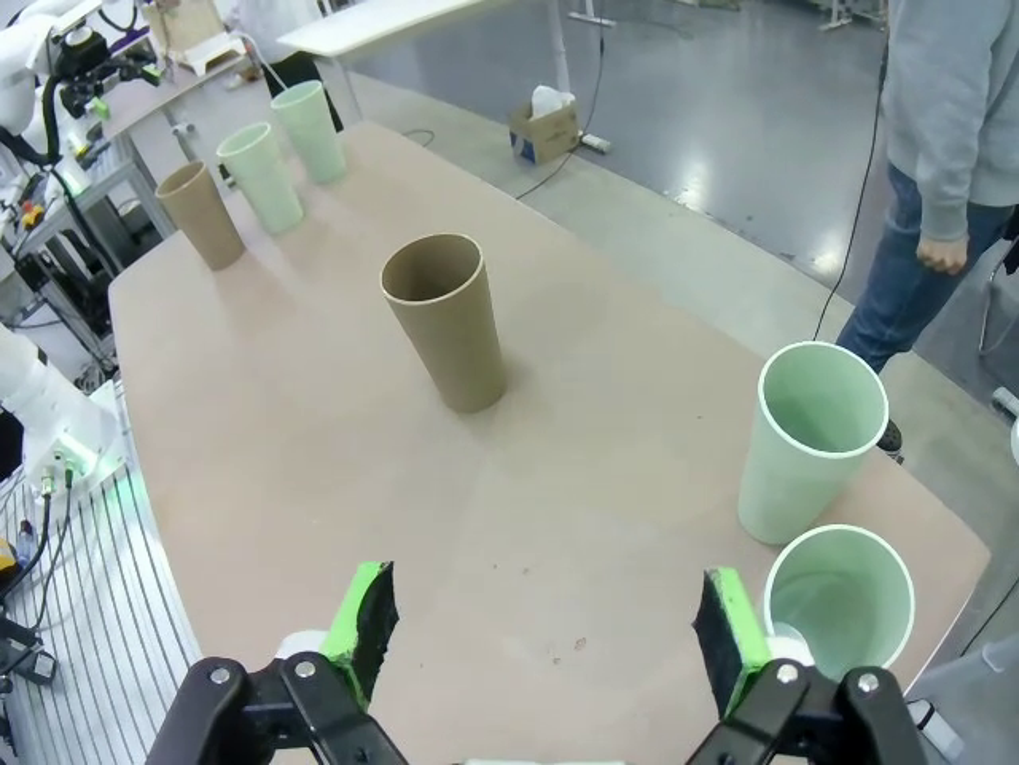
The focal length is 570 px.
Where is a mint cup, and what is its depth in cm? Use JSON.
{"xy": [298, 107], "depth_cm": 76.5}
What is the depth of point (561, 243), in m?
0.680
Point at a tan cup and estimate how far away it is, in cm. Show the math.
Pixel: (437, 278)
Edges: (416, 240), (496, 400)
Apparent size = sqrt((496 - 416)**2 + (400 - 240)**2) = 179 px
Real size ~ 16.7 cm
Distance = focal length * real size / apparent size = 570 * 16.7 / 179 = 53.2 cm
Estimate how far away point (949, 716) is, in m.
0.821
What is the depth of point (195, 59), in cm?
167.2
